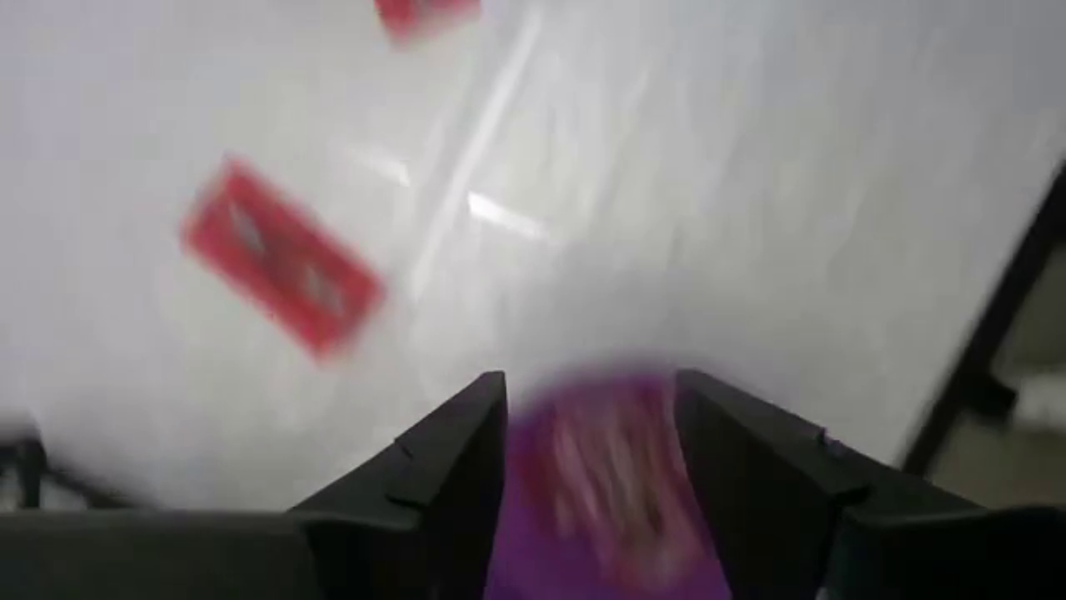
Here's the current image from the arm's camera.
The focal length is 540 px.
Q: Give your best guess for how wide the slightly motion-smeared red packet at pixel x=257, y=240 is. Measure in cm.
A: 5.5
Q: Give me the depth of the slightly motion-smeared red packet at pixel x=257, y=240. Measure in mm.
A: 304
